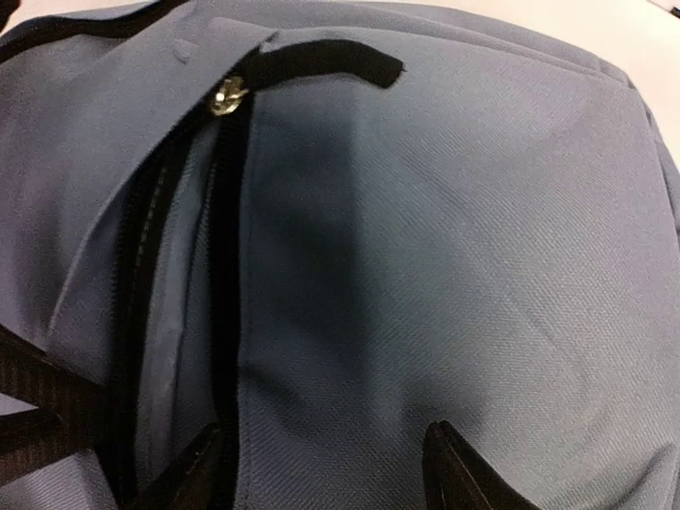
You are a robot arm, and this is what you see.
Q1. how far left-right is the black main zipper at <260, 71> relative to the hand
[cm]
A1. 2.7 to the left

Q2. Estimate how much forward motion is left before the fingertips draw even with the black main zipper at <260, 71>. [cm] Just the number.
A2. 6.9

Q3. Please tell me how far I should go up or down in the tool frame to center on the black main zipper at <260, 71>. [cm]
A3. 9.4 up

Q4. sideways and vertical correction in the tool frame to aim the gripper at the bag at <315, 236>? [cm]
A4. 0.7 to the left, 4.5 up

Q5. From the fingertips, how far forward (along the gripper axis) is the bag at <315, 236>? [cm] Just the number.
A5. 3.8

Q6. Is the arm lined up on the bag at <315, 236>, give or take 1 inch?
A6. no

